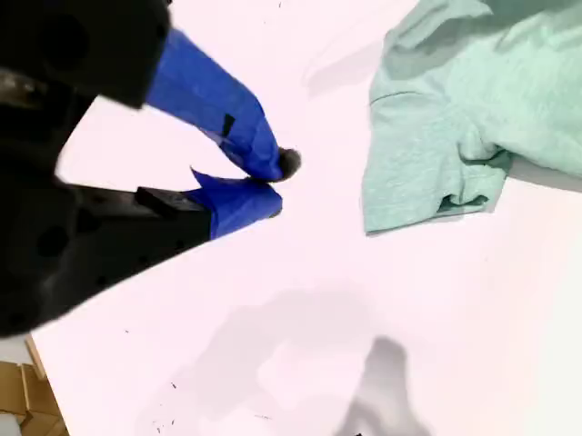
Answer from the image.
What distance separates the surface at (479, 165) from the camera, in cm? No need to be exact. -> 12 cm
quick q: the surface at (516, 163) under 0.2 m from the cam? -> yes
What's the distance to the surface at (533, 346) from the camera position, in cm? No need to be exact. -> 11 cm
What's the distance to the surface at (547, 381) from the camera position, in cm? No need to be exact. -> 10 cm
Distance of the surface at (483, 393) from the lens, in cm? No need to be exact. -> 11 cm
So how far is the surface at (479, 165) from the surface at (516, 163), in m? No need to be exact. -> 0.01 m
